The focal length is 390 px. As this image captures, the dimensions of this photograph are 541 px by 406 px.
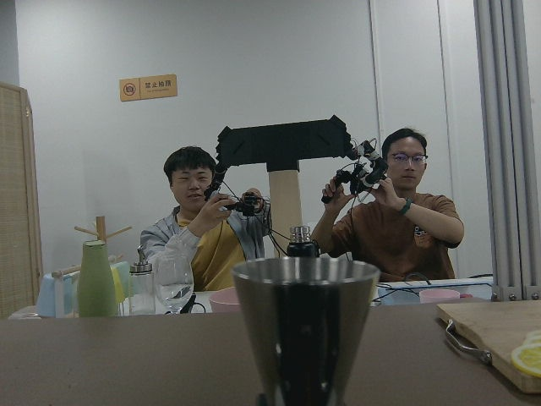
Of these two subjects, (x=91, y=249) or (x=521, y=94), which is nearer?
(x=521, y=94)

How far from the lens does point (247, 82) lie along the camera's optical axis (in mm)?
2636

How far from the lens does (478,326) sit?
1.507 feet

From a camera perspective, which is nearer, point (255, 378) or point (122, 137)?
point (255, 378)

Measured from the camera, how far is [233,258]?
1.647 m

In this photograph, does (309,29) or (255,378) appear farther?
(309,29)

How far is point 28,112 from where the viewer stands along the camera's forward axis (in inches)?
77.50

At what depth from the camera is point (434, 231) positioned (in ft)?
4.754

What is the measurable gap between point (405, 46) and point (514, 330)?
2.438 metres

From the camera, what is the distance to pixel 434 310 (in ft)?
1.960

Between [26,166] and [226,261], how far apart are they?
114.6 centimetres

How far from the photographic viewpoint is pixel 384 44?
2523mm

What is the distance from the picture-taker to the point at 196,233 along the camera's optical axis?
1.379 metres

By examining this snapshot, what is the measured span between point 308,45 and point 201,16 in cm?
76.6

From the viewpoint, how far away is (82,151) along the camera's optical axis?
2771 millimetres

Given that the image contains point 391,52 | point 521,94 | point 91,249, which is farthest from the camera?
point 391,52

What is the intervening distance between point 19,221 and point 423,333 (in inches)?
77.23

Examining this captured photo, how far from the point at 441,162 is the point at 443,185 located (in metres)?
0.144

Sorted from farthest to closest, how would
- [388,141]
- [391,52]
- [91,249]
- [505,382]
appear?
[391,52], [388,141], [91,249], [505,382]

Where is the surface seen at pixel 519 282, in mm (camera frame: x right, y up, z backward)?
(375, -116, -592)

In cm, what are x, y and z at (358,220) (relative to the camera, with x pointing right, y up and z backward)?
(38.7, -6.7, -173.5)

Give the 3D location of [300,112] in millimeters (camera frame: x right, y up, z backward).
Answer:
(194, 609, -2593)

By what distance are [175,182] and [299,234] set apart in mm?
766
